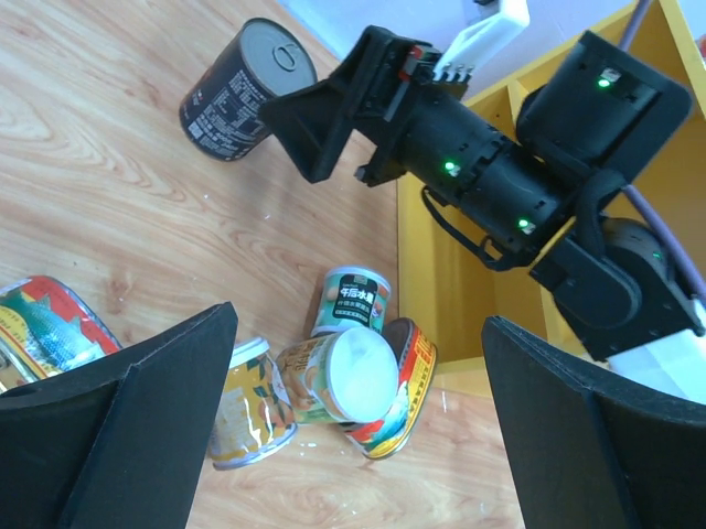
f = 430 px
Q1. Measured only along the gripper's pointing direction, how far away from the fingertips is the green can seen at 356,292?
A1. 0.159 metres.

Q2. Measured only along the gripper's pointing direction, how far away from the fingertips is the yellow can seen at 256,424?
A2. 0.021 metres.

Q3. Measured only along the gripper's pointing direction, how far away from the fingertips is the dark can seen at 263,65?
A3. 0.248 metres.

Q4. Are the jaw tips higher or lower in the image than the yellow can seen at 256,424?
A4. Higher.

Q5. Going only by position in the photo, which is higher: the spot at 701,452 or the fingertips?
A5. The fingertips.

